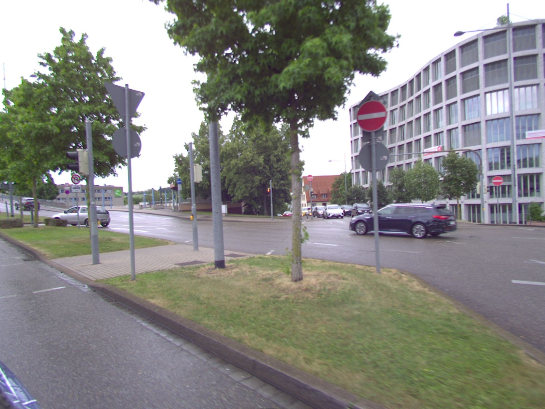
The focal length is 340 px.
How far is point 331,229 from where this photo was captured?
1985 cm

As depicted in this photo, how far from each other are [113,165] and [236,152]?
18.6 m

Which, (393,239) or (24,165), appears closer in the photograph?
(393,239)

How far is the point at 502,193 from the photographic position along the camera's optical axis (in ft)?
146

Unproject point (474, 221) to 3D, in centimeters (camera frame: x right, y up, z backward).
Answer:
(791, -64, -1334)

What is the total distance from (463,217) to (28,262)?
14.8 metres

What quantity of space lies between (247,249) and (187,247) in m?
2.26

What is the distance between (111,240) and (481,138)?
157 feet

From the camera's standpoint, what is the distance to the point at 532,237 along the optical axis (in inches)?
538

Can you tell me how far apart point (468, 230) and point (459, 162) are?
17960mm

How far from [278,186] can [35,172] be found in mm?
21351

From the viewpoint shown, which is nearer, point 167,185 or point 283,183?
point 283,183

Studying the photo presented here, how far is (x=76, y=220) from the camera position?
73.3ft

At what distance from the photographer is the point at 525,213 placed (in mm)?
43474

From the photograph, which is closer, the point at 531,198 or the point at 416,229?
the point at 416,229

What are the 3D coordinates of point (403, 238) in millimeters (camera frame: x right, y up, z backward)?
(5492, -1396, -14251)

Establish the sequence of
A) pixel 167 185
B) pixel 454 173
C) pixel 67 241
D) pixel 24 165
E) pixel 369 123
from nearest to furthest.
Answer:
pixel 369 123 < pixel 67 241 < pixel 24 165 < pixel 454 173 < pixel 167 185

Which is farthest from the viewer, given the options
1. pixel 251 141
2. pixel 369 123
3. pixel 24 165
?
pixel 251 141

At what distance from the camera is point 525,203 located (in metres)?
43.4

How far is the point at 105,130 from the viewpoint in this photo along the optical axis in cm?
1329

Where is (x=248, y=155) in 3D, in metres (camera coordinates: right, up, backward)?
(-2.26, 4.48, -32.16)

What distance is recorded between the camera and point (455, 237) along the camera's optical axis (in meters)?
13.7

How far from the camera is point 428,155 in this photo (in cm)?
5461
